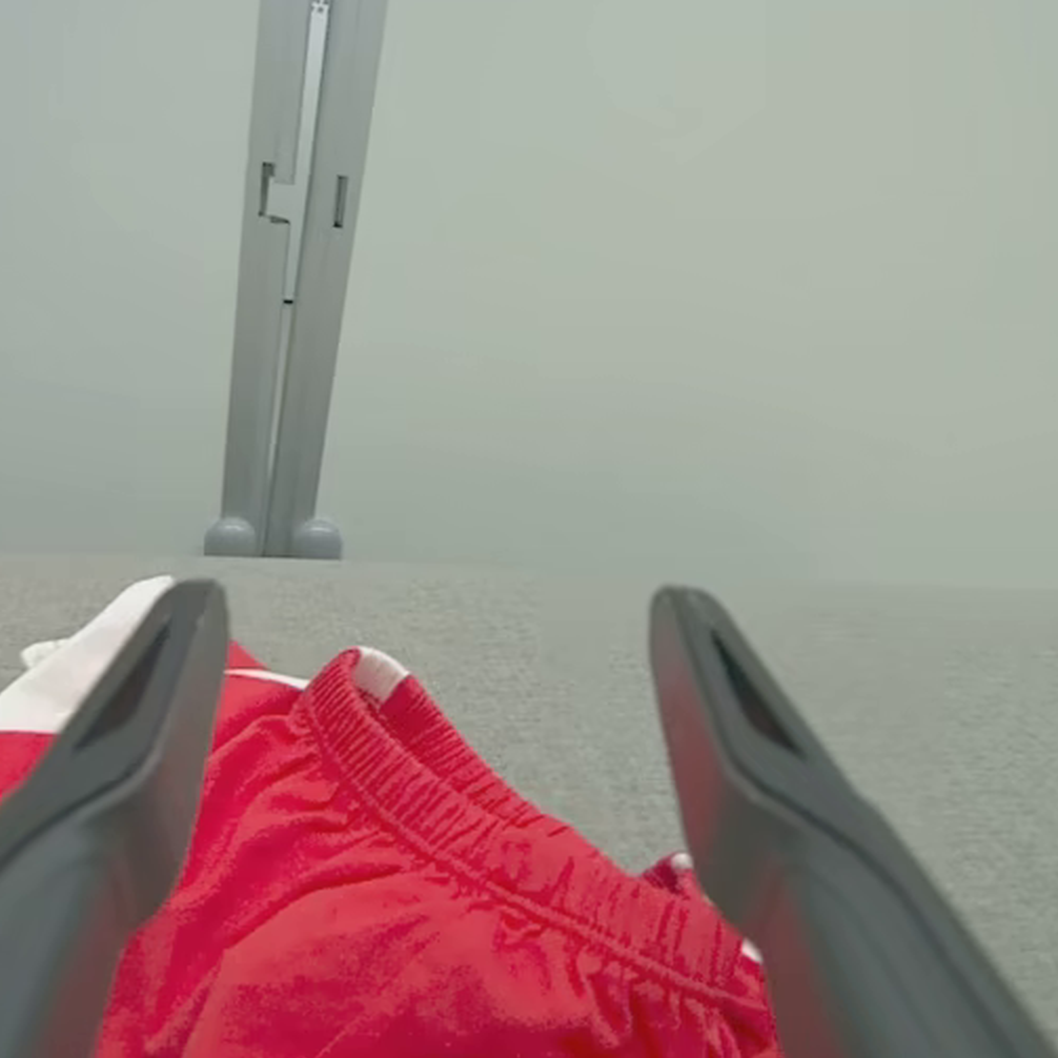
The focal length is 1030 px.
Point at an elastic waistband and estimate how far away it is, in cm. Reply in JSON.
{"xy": [449, 802], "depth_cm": 24.0}
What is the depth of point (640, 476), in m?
0.872
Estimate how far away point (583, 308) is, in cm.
78.6
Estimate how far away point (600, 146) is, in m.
0.732
